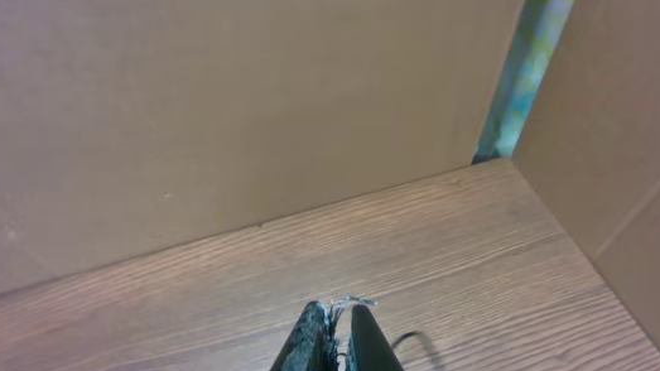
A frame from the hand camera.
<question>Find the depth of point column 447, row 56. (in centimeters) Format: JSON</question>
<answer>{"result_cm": 50.5}</answer>
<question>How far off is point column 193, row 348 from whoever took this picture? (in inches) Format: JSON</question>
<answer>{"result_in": 21.2}</answer>
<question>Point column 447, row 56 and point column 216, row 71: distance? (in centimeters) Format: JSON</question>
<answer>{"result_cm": 28.0}</answer>
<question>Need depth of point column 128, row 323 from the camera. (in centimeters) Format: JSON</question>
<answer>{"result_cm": 56.5}</answer>
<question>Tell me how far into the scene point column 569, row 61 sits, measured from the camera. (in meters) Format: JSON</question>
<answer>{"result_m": 0.516}</answer>
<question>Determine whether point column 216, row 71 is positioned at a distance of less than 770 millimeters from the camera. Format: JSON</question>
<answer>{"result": true}</answer>
